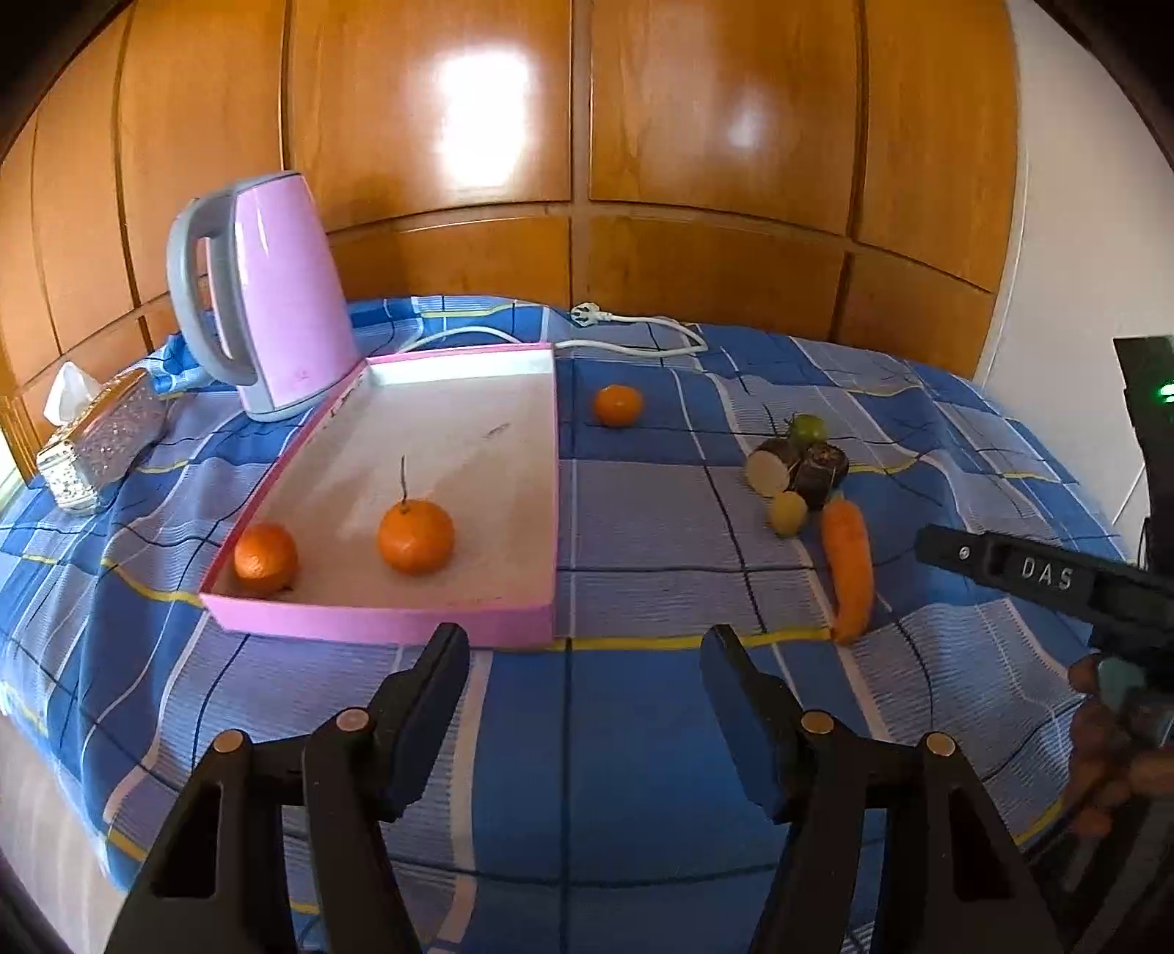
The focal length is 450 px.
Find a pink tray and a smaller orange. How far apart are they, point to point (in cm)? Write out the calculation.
Pink tray: pixel (470, 415), depth ≈ 34.7 cm
Smaller orange: pixel (617, 402), depth ≈ 33.4 cm
Difference in the image plane ≈ 11.6 cm
Depth difference = 34.7 - 33.4 = 1.3 cm
Distance = √(difference in the image plane² + depth difference²) = √(11.6² + 1.3²) = 11.7 cm
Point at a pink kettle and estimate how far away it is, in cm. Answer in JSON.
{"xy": [283, 323], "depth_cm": 31.4}
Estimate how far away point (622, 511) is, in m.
0.268
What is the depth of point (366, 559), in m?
0.227
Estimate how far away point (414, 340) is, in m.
0.487
